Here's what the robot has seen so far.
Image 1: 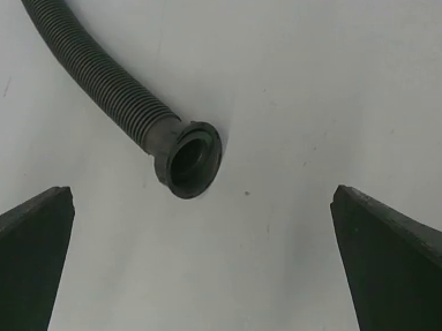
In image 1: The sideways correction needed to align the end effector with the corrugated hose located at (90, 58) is 114 mm to the left.
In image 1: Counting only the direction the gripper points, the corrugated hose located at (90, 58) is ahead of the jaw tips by 283 mm.
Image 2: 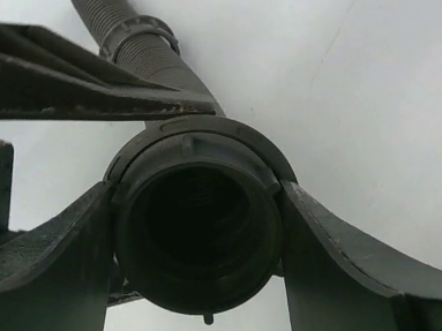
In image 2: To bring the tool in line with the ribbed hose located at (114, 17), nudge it left.
